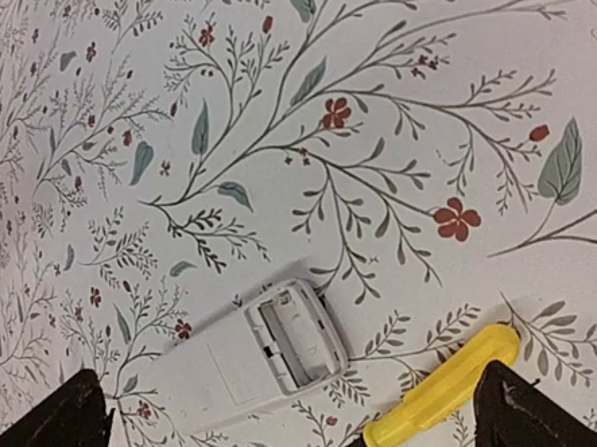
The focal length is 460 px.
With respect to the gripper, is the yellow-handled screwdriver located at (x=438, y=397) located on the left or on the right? right
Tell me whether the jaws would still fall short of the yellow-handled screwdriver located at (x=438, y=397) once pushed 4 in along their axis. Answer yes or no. no
